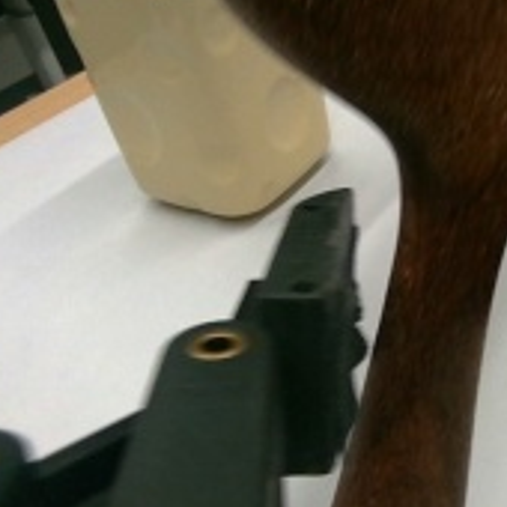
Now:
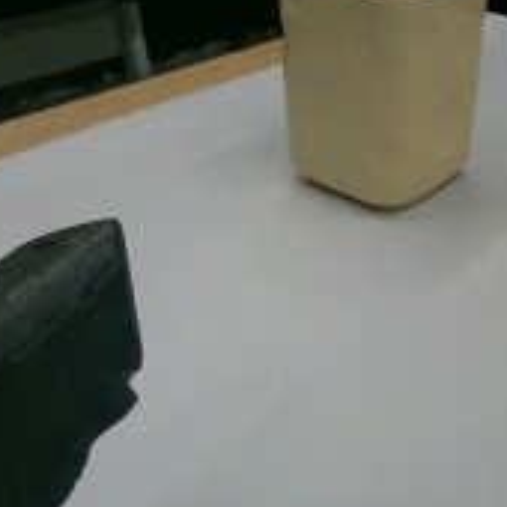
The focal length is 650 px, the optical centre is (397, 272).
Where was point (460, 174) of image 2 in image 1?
[327, 158]
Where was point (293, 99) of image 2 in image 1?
[112, 120]
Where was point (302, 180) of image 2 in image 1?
[156, 203]
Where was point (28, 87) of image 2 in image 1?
out of view
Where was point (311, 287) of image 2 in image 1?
[159, 329]
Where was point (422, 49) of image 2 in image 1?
[220, 40]
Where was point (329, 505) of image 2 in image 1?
out of view
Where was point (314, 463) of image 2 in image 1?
out of view
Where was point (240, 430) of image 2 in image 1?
out of view
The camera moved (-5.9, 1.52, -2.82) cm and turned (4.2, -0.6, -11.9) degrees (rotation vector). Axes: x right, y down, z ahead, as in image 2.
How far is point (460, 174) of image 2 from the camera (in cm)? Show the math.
In image 1: (327, 158)
Lens distortion: small
With the camera's turn undone = (327, 158) rotated by (-4.2, 0.6, 11.9) degrees = (354, 195)
Parallax in x = 354 - 460 = -106 px
Pixels from centre = 354 - 397 = -43 px
Depth = (focal length * move right - pixels from centre * move ahead) / parallax = (650 * (-5.9) - (-43) * (-2.82)) / (-106) = (-3835 - 121.26) / (-106) = -3956.26 / (-106) = 37.3 cm
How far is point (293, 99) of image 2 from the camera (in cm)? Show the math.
In image 1: (112, 120)
Lens distortion: small
With the camera's turn undone = (112, 120) rotated by (-4.2, 0.6, 11.9) degrees = (157, 116)
Parallax in x = 157 - 293 = -136 px
Pixels from centre = 157 - 397 = -240 px
Depth = (focal length * move right - pixels from centre * move ahead) / parallax = (650 * (-5.9) - (-240) * (-2.82)) / (-136) = (-3835 - 676.8) / (-136) = -4511.8 / (-136) = 33.2 cm
